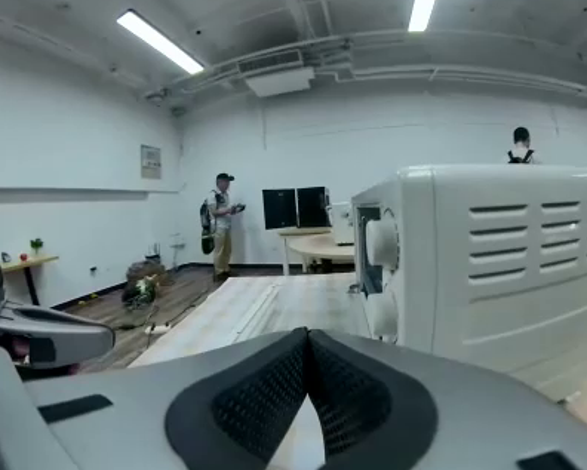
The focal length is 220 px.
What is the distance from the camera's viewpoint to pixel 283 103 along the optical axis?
358.5cm

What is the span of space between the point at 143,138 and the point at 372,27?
4.342m

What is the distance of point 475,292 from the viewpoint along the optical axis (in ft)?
0.420

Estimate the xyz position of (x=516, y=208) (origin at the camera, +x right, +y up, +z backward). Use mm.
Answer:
(155, 16, -114)

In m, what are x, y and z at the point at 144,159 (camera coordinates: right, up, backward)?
(-2.685, 1.302, -3.500)

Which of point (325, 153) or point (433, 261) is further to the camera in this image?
point (325, 153)

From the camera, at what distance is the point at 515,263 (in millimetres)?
117

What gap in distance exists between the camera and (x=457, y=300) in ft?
0.434

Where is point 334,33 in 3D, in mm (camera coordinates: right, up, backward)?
(609, 3215, -2747)

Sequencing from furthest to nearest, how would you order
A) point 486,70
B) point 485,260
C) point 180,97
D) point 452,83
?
point 180,97, point 452,83, point 486,70, point 485,260

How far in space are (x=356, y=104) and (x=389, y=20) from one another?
1493 mm

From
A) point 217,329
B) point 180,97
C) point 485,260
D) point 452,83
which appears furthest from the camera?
point 180,97

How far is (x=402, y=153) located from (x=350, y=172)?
0.905 meters

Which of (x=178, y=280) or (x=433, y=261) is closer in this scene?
(x=433, y=261)

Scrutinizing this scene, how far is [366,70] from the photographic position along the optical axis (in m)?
2.600

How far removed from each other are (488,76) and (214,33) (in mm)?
4257

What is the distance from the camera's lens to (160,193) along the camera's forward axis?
3.956m

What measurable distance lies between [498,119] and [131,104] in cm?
632.2

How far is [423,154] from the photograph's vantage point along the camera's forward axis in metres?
3.108

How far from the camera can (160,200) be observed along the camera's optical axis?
3963 millimetres

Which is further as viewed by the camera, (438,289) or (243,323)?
(243,323)

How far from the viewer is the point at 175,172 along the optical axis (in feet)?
13.830

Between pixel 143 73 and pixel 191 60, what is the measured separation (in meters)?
1.297
